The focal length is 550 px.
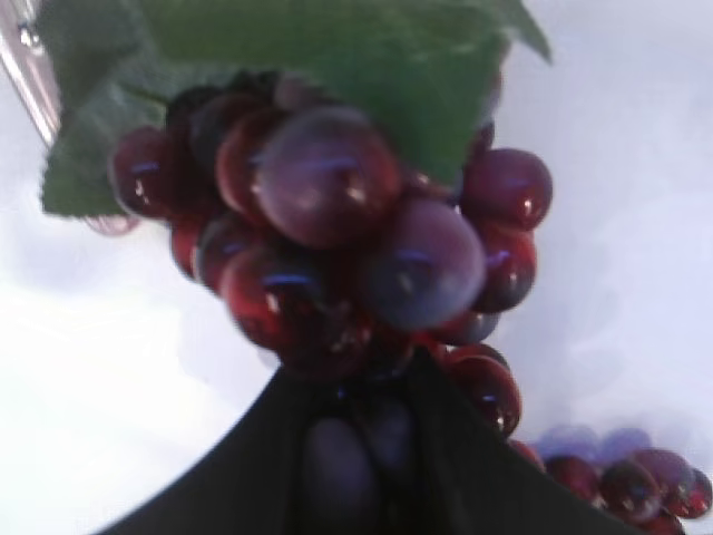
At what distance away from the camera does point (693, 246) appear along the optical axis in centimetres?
16.8

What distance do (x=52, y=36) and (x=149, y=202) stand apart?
5.5 centimetres

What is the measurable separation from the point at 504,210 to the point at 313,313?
0.041 m

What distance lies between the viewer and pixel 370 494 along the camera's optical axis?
0.269ft

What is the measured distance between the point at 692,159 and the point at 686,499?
0.374 ft

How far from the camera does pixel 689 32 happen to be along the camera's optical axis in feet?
0.456

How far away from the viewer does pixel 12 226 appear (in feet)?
0.471

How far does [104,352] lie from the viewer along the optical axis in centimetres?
16.3

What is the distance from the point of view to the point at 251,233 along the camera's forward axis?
8.4 cm

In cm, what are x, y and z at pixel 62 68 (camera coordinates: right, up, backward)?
(-6.6, 4.0, -12.2)

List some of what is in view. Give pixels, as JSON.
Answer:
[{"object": "green leaf", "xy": [418, 95]}]

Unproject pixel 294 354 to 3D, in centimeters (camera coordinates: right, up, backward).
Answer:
(-1.0, -1.6, -8.2)

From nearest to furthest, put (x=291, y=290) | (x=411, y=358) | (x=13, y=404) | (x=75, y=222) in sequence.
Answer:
(x=291, y=290) < (x=411, y=358) < (x=75, y=222) < (x=13, y=404)

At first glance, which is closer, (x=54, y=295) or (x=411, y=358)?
(x=411, y=358)

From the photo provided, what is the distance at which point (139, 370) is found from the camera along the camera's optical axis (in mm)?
167

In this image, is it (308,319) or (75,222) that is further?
(75,222)

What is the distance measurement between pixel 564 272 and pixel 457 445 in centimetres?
10.3

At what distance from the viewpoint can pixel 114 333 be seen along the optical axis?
0.160 meters
